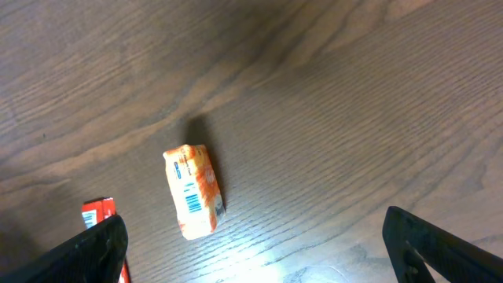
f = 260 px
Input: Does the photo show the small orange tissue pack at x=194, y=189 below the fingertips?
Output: no
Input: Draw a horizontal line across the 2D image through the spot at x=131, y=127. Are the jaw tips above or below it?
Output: below
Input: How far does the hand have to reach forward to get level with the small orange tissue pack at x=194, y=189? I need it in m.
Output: 0.098
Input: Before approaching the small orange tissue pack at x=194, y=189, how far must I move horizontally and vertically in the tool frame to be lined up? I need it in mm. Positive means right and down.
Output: (-45, 50)
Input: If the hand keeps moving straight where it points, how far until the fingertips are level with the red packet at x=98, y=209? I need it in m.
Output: 0.139
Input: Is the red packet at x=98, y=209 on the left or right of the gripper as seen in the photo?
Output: left
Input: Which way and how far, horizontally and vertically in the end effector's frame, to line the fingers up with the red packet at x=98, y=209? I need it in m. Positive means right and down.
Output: (-0.159, 0.105)
